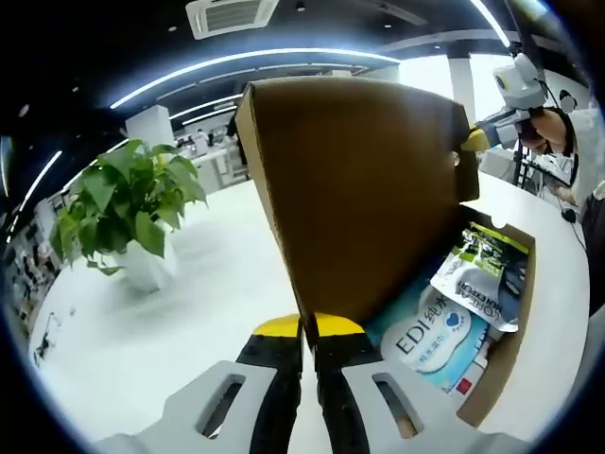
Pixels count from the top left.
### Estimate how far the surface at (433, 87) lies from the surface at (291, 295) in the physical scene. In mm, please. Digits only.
5638

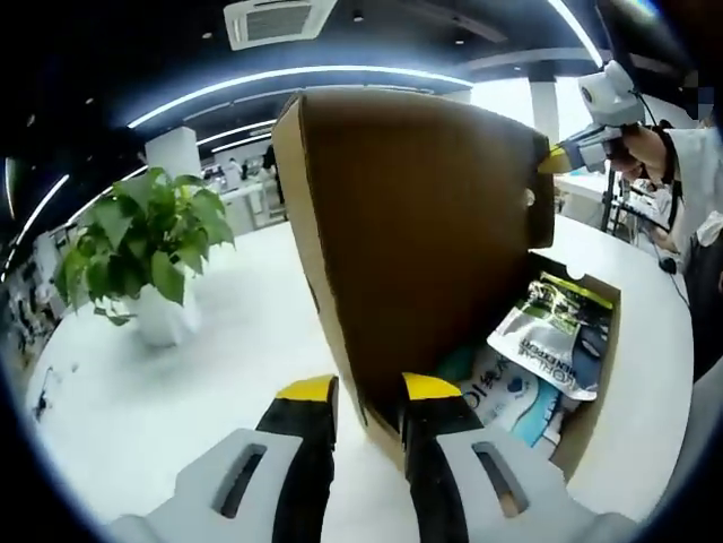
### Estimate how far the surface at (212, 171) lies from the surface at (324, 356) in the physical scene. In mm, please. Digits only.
6248

